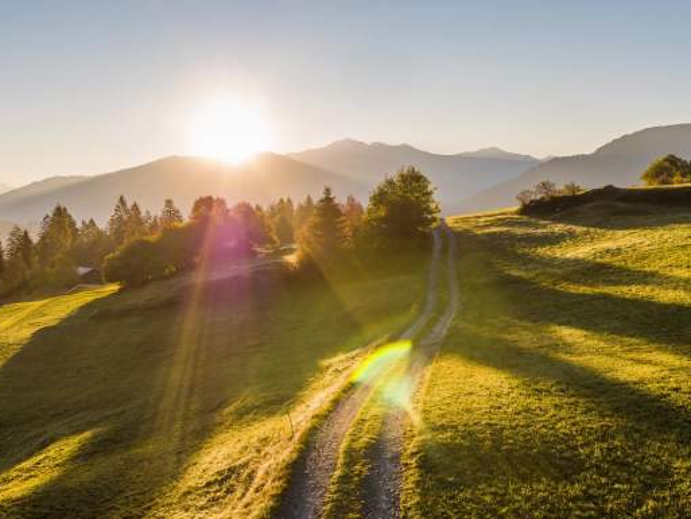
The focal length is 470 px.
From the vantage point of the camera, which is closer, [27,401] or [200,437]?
[200,437]

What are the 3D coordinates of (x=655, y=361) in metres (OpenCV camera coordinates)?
(15.34, 5.11, 24.41)

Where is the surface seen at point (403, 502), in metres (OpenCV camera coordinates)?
(1.91, 8.16, 15.84)

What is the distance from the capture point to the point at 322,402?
83.7ft

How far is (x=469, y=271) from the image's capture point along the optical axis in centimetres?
5450

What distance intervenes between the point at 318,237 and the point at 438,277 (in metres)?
22.8

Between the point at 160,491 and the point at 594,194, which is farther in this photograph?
the point at 594,194

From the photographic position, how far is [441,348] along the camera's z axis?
32.5 m

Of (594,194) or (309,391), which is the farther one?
(594,194)

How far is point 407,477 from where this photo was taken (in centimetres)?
1709

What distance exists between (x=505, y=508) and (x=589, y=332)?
768 inches

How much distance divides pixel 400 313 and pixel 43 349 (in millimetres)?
39638

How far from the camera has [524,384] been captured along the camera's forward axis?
23.7 meters

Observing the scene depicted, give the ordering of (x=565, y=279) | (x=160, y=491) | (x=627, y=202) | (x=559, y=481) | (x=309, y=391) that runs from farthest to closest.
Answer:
(x=627, y=202), (x=565, y=279), (x=309, y=391), (x=160, y=491), (x=559, y=481)

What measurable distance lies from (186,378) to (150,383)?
2.93 meters

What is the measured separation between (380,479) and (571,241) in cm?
4957

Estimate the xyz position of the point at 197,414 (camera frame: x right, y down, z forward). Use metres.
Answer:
(-9.55, 9.97, 29.28)

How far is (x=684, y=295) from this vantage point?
33881mm

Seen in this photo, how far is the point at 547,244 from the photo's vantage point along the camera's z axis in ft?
196

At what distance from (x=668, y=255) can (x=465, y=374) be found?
1147 inches

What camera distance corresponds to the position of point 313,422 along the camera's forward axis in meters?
22.5

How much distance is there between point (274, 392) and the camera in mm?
29962

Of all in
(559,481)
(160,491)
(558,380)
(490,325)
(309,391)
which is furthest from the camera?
(490,325)
